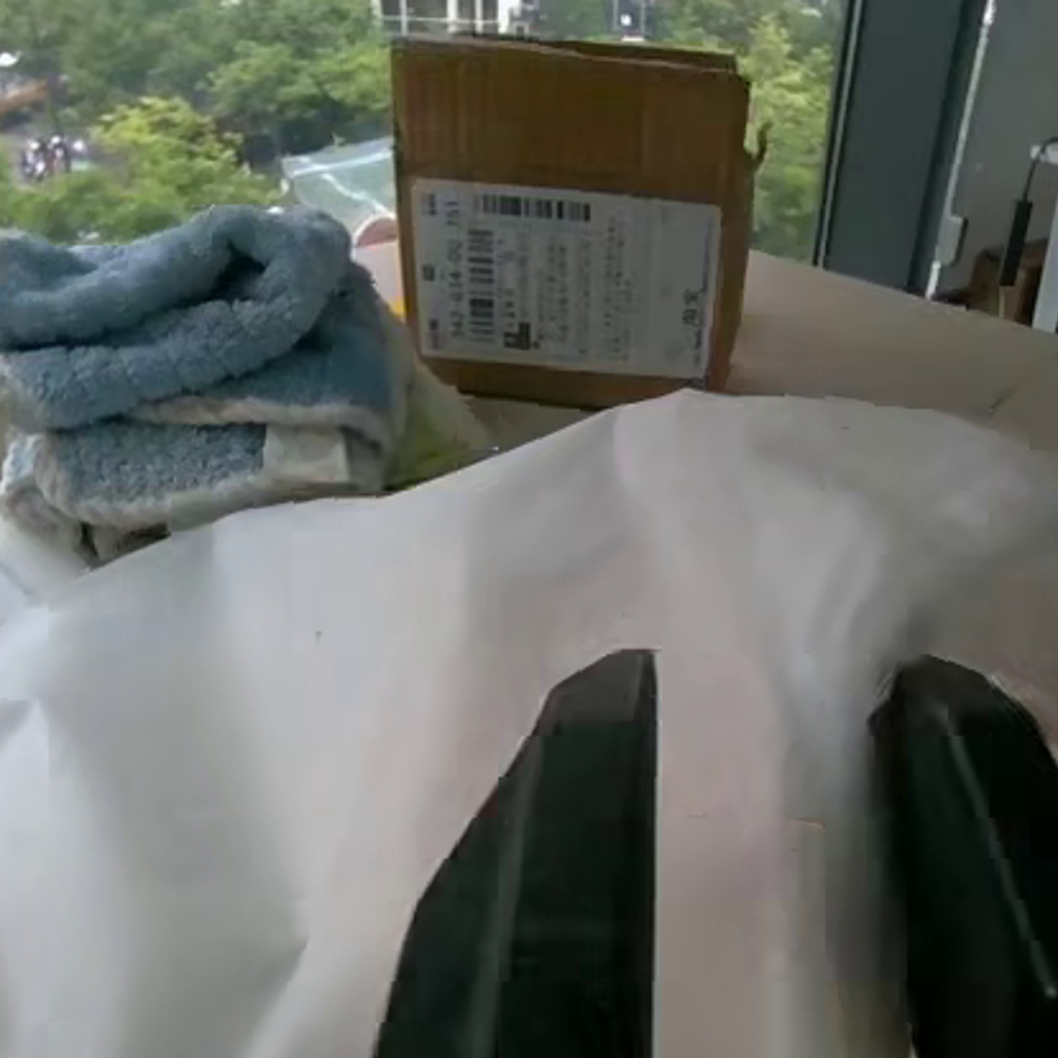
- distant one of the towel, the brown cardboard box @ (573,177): The brown cardboard box.
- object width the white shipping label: 69 millimetres.
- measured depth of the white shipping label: 404 millimetres.
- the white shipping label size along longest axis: 121 millimetres.
